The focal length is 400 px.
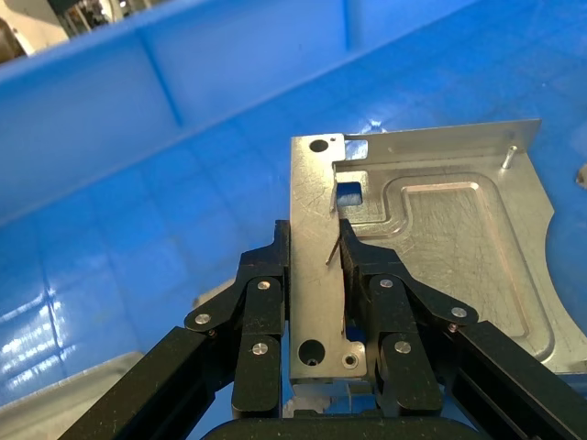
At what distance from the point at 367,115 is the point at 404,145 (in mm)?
83

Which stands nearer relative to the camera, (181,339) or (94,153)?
(181,339)

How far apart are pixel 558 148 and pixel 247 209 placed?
215mm

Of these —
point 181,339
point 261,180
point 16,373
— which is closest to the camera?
point 181,339

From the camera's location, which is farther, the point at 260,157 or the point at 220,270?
the point at 260,157

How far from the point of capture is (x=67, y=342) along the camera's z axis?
0.758 feet

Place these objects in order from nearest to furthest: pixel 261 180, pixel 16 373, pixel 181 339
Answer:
pixel 181 339 → pixel 16 373 → pixel 261 180

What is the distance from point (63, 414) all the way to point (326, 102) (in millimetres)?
282

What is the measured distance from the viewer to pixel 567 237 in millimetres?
233

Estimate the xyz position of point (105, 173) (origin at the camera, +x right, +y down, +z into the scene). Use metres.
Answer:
(-0.148, -0.036, 0.310)

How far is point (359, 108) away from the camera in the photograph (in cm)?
32.4

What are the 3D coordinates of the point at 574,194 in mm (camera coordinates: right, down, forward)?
(175, -16, 250)

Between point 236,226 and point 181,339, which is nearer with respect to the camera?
point 181,339

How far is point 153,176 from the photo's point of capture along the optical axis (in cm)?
30.6

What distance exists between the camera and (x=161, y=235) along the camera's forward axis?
270 mm

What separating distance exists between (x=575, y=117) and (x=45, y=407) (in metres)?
0.386

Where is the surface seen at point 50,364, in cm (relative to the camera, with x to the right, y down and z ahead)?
(-14.0, 8.4, 22.5)

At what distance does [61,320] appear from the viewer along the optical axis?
24.1 centimetres

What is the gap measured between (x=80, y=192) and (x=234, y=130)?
130 mm

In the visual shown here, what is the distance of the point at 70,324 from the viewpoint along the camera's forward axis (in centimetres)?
23.8

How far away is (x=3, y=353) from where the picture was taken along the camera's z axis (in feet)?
0.761

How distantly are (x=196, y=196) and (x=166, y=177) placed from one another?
0.035 metres

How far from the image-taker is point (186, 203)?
0.285 metres
